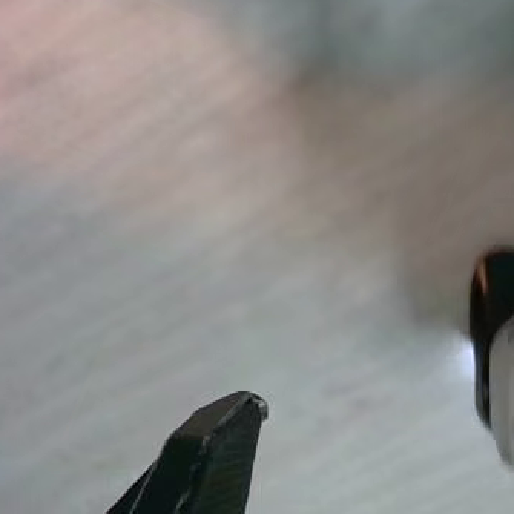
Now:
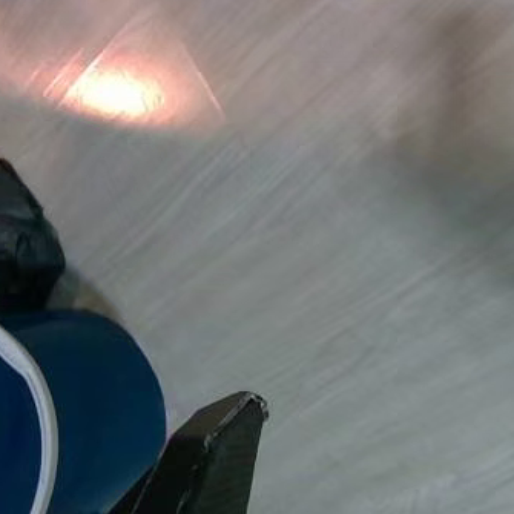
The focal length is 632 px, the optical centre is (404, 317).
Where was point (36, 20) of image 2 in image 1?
out of view
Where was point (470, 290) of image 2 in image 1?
[171, 325]
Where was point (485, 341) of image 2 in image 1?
[182, 363]
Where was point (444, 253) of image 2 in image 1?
[151, 296]
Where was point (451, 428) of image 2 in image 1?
[158, 428]
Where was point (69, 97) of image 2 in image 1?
out of view
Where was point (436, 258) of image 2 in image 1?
[145, 299]
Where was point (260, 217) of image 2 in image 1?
out of view
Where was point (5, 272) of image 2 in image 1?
out of view
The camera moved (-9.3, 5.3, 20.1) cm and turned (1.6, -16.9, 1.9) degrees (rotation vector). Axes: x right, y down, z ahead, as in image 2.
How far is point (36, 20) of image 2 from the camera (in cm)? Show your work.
Match in image 1: out of view, so can't triangulate
Estimated depth ≈ 62.6 cm
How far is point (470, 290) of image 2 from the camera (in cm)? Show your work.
Match in image 1: (171, 325)
Lens distortion: small
With the camera's turn undone = (171, 325) rotated by (-1.6, 16.9, -1.9) degrees = (368, 346)
Parallax in x = 368 - 470 = -102 px
Pixels from centre = 368 - 404 = -36 px
Depth = (focal length × move right - pixels from centre × move ahead) / parallax = (632 × (-9.3) - (-36) × 20.1) / (-102) = (-5877.6 - (-723.6)) / (-102) = -5154 / (-102) = 50.5 cm
